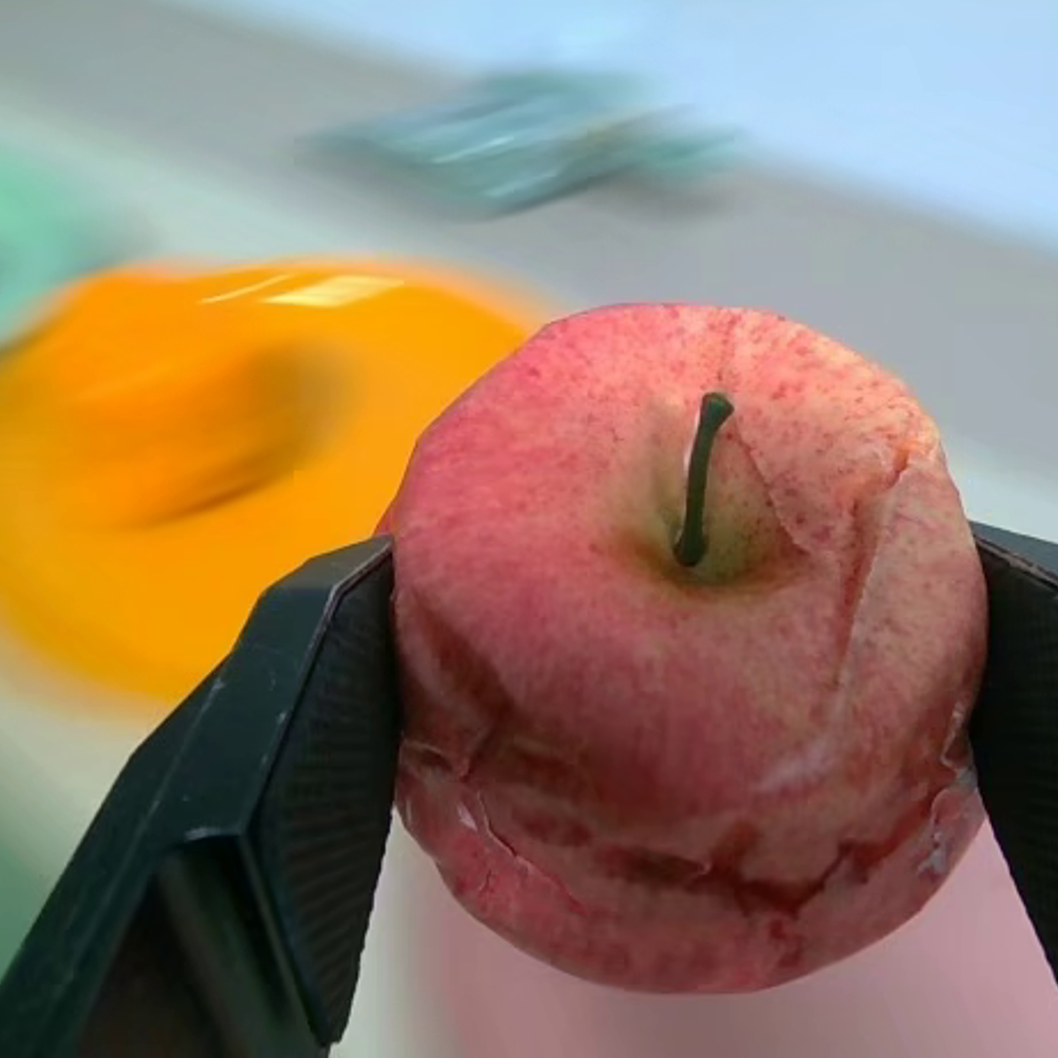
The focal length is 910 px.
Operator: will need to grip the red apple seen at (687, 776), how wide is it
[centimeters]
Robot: About 5.2 centimeters
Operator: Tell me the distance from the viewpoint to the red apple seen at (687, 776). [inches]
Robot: About 2.7 inches
